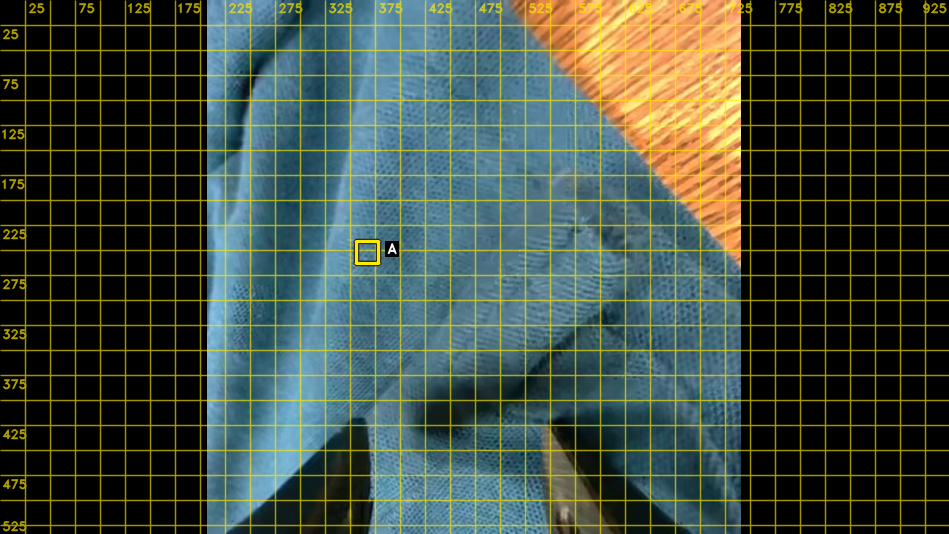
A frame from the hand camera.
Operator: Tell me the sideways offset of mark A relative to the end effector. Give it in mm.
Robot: Left: 23 mm.
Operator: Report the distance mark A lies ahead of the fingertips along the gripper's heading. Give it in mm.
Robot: 30 mm.
